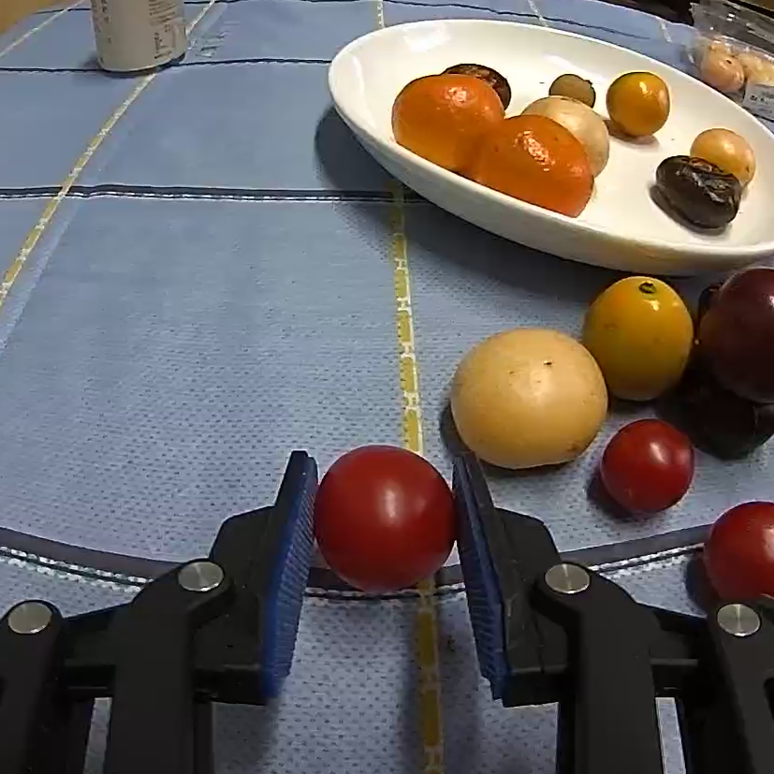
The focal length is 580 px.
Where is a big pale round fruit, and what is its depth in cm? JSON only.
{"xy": [525, 393], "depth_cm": 14.5}
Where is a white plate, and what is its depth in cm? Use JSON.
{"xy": [416, 46], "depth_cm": 32.1}
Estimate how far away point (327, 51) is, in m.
0.373
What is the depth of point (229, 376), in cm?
17.5
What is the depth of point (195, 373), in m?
0.174
